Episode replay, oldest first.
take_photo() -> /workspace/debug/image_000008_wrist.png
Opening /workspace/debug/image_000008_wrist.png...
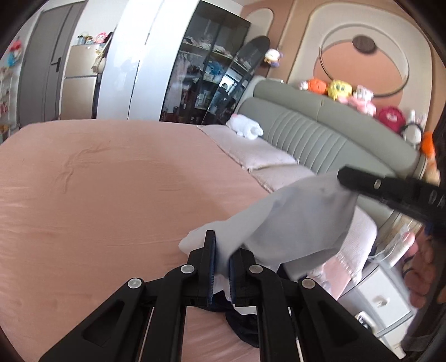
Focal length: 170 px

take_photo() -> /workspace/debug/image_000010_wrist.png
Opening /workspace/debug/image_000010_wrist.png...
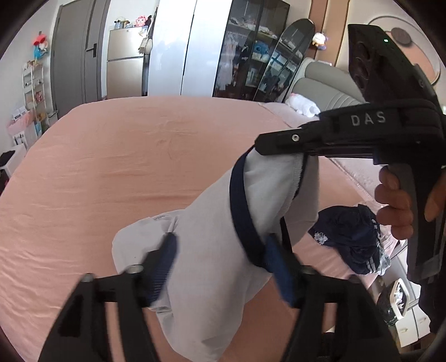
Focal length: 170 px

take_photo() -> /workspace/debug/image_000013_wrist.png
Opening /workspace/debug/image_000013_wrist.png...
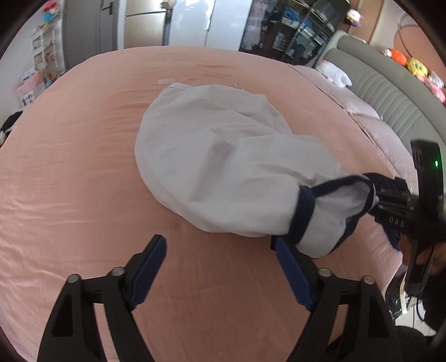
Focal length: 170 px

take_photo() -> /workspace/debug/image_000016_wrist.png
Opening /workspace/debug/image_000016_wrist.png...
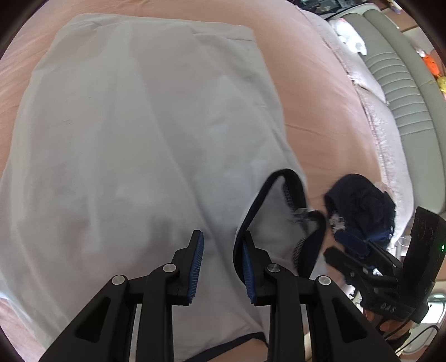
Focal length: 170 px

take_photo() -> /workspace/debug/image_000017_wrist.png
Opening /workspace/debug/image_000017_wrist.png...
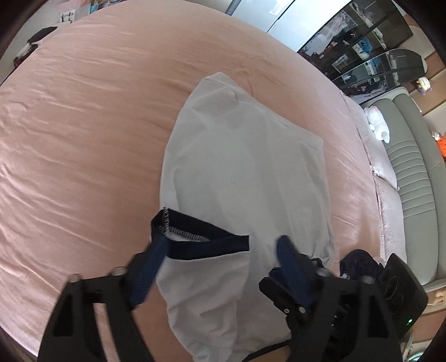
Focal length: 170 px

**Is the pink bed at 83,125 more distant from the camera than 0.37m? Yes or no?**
No.

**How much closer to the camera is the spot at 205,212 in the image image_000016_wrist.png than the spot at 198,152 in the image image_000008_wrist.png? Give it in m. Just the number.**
0.72

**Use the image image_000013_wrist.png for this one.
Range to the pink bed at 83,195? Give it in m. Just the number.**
0.17

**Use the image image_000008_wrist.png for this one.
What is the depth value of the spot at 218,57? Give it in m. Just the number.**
1.67

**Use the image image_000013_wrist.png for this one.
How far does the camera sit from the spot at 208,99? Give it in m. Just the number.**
0.30

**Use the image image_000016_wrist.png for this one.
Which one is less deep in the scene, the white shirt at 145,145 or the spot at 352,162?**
white shirt at 145,145

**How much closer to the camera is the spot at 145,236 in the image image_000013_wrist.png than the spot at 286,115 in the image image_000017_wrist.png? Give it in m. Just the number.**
0.20

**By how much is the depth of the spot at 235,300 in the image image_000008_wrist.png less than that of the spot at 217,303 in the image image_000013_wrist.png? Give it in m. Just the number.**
0.08

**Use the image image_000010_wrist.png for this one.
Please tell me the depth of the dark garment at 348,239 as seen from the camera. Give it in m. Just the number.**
0.33

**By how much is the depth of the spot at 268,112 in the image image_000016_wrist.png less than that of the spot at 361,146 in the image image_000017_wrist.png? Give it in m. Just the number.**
0.46

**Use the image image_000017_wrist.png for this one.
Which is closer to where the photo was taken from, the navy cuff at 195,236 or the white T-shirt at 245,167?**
navy cuff

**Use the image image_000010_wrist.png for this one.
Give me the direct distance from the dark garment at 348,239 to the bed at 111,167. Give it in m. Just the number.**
0.67

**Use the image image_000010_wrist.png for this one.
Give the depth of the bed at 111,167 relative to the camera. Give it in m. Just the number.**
0.41

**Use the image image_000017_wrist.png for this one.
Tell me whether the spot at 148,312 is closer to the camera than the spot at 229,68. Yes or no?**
Yes.

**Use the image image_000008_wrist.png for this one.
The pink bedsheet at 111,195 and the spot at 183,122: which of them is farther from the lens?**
spot at 183,122

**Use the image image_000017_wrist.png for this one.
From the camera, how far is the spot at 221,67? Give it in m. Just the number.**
0.33

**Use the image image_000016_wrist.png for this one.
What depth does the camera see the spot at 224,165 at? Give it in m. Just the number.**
0.17

